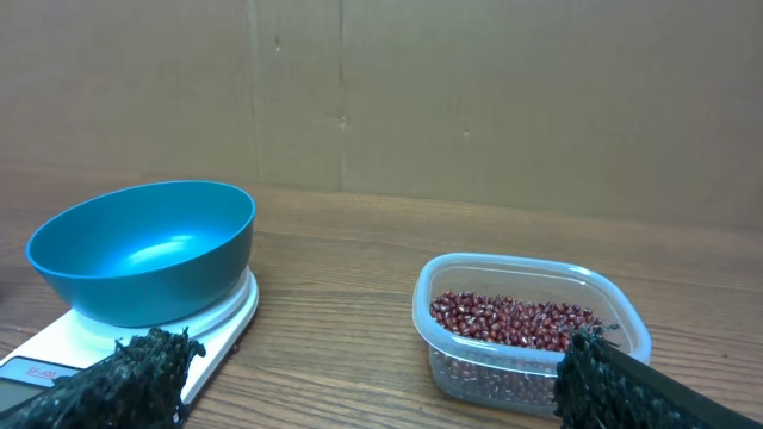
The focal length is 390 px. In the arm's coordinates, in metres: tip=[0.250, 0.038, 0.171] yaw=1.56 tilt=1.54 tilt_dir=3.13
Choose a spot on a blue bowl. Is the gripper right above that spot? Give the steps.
Blue bowl: at (138, 255)
Spot straight below the gripper: below the picture
Gap right in the picture ~ -0.232 m
Gap up in the picture ~ 0.246 m
Picture right, in the arm's axes = (cos(yaw), sin(yaw)) = (cos(1.56), sin(1.56)) = (0.011, 1.000)
Picture up, in the arm's axes = (-sin(yaw), cos(yaw)) = (-1.000, 0.011)
Move = gap right * picture right + gap up * picture up = -0.232 * (0.011, 1.000) + 0.246 * (-1.000, 0.011) = (-0.249, -0.229) m
New position = tip + move = (0.250, 0.038) + (-0.249, -0.229) = (0.001, -0.191) m
Length of the move = sqrt((-0.249)**2 + (-0.229)**2) = 0.338 m
Lined up (within 0.02 m)? 0.338 >= 0.02, so no
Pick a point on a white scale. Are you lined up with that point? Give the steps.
White scale: at (73, 344)
Spot straight below the gripper: below the picture
Gap right in the picture ~ -0.237 m
Gap up in the picture ~ 0.151 m
Picture right, in the arm's axes = (cos(yaw), sin(yaw)) = (cos(1.56), sin(1.56)) = (0.011, 1.000)
Picture up, in the arm's axes = (-sin(yaw), cos(yaw)) = (-1.000, 0.011)
Move = gap right * picture right + gap up * picture up = -0.237 * (0.011, 1.000) + 0.151 * (-1.000, 0.011) = (-0.154, -0.235) m
New position = tip + move = (0.250, 0.038) + (-0.154, -0.235) = (0.096, -0.197) m
Length of the move = sqrt((-0.154)**2 + (-0.235)**2) = 0.281 m
Lined up (within 0.02 m)? 0.281 >= 0.02, so no
